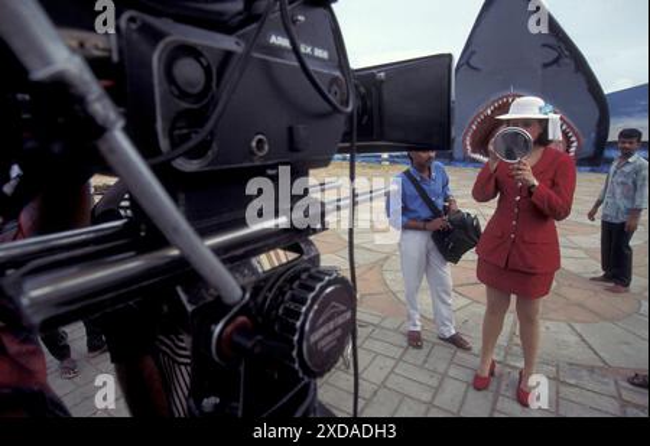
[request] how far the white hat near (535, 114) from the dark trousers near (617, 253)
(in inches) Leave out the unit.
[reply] 112.6
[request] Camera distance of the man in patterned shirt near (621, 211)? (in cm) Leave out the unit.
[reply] 472.0
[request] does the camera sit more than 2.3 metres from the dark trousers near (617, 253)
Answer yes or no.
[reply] Yes.
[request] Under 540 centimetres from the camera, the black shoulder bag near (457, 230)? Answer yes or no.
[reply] Yes.
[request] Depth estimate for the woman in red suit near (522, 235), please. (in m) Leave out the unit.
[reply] 2.869
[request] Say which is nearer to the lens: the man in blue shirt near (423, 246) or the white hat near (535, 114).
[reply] white hat
